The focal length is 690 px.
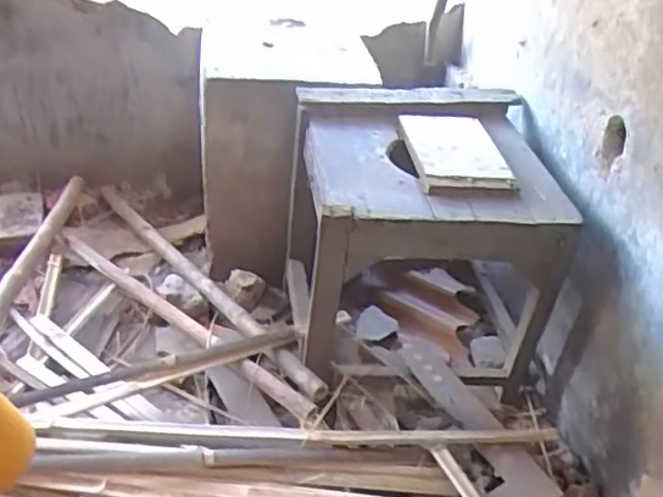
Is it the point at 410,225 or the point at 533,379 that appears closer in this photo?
the point at 410,225

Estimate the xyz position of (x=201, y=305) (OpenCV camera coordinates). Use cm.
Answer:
(-27.2, 11.9, 143.9)

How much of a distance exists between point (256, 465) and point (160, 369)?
25.2 centimetres

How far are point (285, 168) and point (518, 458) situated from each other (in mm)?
710

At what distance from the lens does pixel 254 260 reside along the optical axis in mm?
1579

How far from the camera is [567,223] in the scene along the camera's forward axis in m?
1.097

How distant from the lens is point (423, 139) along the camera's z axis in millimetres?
1286

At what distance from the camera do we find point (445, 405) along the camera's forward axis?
126.4 cm

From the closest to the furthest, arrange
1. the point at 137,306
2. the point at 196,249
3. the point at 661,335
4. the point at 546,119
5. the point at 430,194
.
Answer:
the point at 661,335 → the point at 430,194 → the point at 546,119 → the point at 137,306 → the point at 196,249

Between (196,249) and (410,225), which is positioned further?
(196,249)

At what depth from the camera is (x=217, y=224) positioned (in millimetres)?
1609

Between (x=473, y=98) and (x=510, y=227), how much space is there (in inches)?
16.26

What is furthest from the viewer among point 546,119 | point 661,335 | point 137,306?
point 137,306

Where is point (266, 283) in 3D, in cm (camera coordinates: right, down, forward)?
(-14.9, 7.9, 156.9)

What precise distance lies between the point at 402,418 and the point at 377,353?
0.505ft

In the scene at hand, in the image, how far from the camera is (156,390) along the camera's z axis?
1.238m

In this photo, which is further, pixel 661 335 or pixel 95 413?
pixel 95 413

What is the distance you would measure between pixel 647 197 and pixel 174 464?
82.6 centimetres

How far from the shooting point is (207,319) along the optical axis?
1.439 metres

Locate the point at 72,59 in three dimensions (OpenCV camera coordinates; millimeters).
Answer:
(-624, -457, 1657)

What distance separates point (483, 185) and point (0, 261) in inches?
41.67

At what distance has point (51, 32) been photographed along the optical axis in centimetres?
164.7

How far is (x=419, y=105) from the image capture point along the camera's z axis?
1.348m
